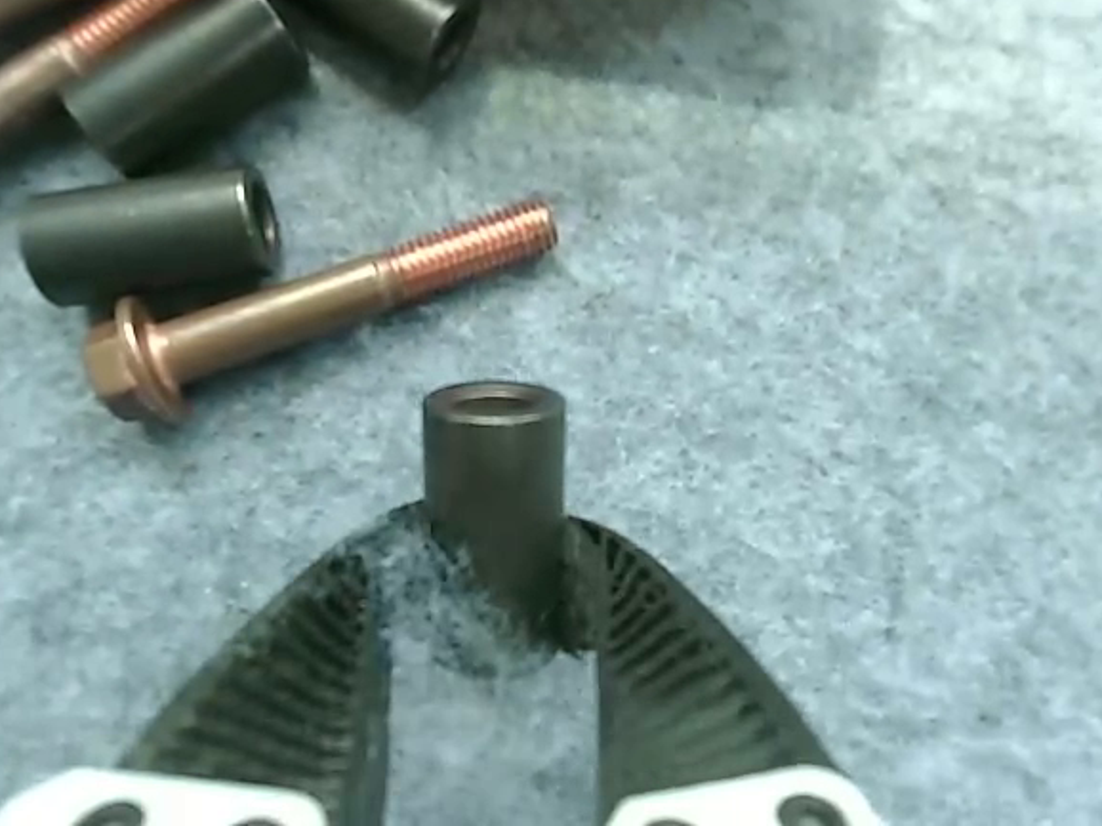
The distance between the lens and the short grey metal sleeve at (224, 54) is five inches.
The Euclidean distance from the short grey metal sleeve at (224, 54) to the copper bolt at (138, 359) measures two inches.
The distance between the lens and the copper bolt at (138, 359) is five inches.
